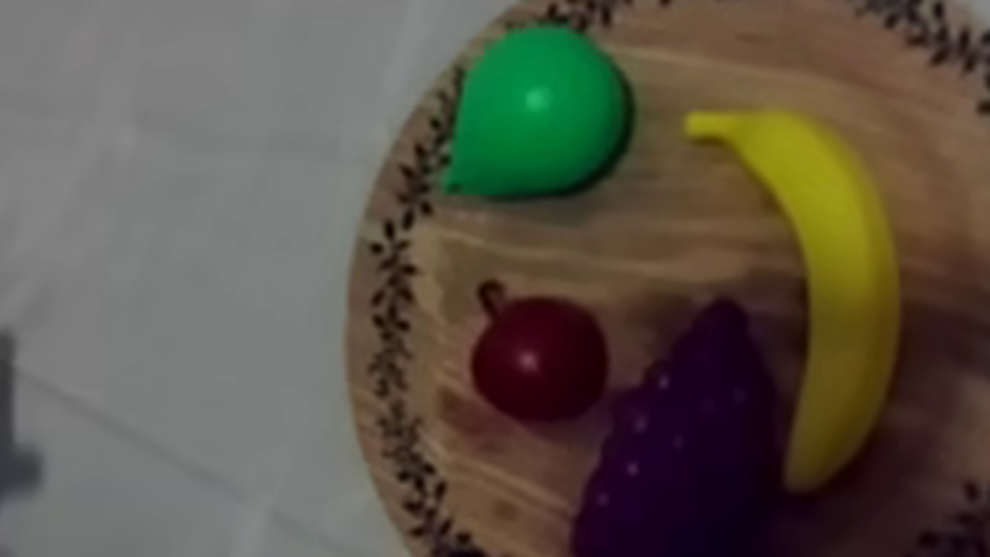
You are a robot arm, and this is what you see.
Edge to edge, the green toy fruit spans 6.6 centimeters.
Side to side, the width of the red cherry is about 5.0 centimeters.
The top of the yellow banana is 3.8 centimeters above the table.
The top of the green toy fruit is 5.8 centimeters above the table.
